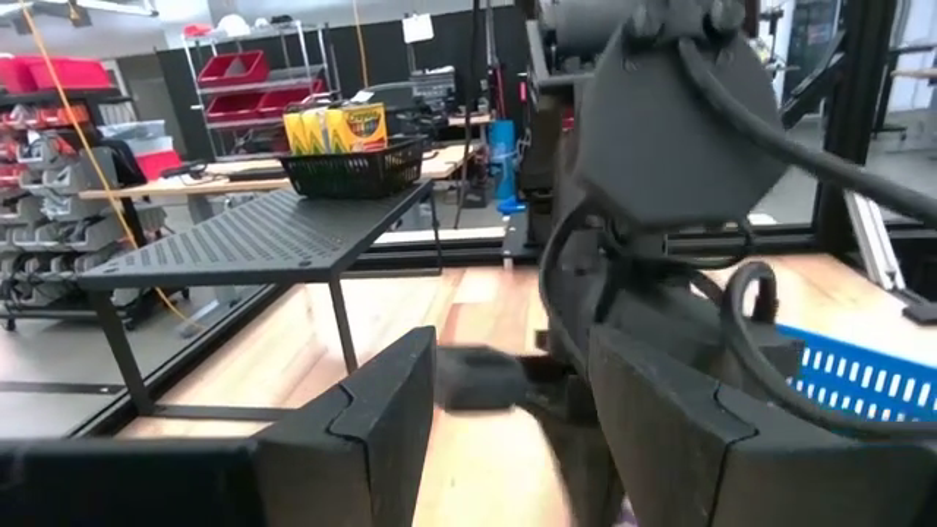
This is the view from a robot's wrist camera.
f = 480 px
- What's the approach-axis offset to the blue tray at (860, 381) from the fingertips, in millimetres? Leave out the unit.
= 178
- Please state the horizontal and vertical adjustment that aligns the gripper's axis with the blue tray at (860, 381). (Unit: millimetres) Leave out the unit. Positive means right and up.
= 253, -126
